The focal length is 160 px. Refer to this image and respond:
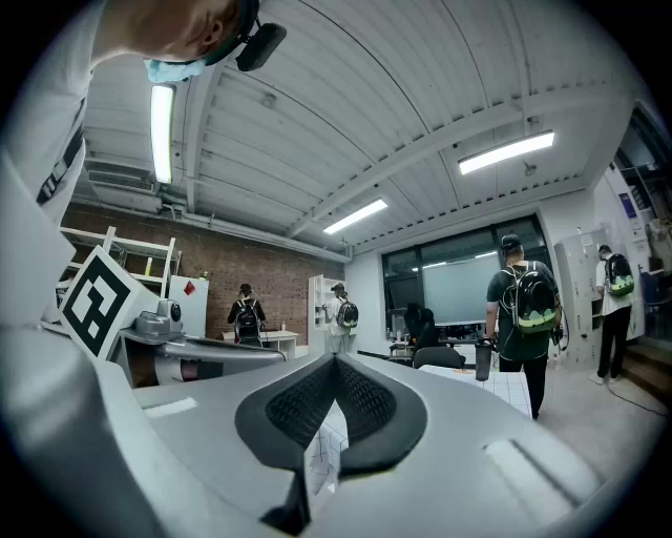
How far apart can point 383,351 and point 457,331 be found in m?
1.703

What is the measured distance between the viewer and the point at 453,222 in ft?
8.511

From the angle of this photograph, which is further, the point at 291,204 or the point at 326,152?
the point at 291,204

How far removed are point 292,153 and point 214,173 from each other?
46.88 inches

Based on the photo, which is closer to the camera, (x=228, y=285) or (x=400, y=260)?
(x=228, y=285)

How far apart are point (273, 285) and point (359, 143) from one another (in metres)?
2.933

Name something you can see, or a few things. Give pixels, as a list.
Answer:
- cup [483, 360]

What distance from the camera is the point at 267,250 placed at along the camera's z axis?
3.262 meters

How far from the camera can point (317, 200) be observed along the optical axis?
8.156 feet

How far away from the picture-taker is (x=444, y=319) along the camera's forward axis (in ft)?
9.493

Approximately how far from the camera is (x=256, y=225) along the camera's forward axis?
3133mm

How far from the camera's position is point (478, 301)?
2444mm

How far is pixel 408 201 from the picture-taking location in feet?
7.985

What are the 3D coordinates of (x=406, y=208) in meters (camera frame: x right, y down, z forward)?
(1.319, -1.232, 2.642)

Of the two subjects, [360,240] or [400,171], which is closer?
[400,171]

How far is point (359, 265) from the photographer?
429.7 cm

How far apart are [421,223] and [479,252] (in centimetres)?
135.2

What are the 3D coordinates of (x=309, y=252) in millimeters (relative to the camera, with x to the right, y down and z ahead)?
(-613, -527, 3635)
